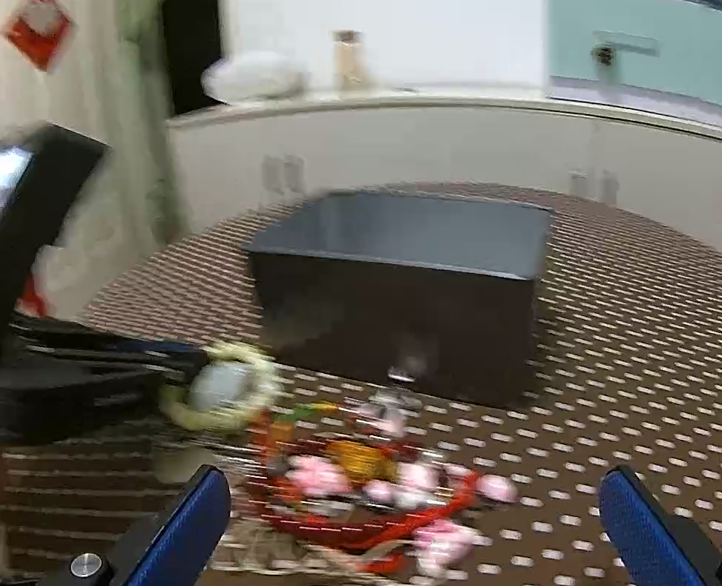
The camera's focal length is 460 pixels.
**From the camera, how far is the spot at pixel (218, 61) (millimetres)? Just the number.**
1943

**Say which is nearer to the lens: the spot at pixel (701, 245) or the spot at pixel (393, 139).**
spot at pixel (701, 245)

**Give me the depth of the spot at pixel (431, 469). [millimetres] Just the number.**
166

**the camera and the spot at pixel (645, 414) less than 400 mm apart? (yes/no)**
Yes.

